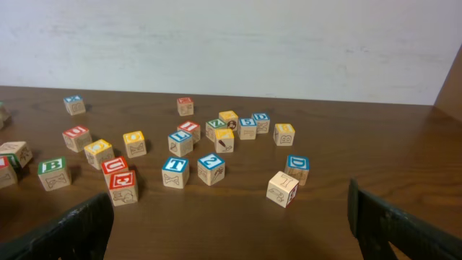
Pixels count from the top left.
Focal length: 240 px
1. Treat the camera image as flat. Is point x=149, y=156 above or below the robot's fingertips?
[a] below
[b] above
[b]
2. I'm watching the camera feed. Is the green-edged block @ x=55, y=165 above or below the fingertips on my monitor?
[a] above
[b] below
[a]
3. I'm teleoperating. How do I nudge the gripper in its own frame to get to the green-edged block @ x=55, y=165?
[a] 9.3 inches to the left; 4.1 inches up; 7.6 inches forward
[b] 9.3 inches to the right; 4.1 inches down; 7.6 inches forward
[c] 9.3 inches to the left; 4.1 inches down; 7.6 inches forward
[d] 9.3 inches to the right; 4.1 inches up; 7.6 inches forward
[c]
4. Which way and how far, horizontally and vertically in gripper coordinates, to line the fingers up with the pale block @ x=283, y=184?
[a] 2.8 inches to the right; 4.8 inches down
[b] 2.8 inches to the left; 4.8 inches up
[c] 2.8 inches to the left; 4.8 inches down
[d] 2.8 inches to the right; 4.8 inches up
[a]
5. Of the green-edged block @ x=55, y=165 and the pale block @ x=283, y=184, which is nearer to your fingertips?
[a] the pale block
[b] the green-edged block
[a]
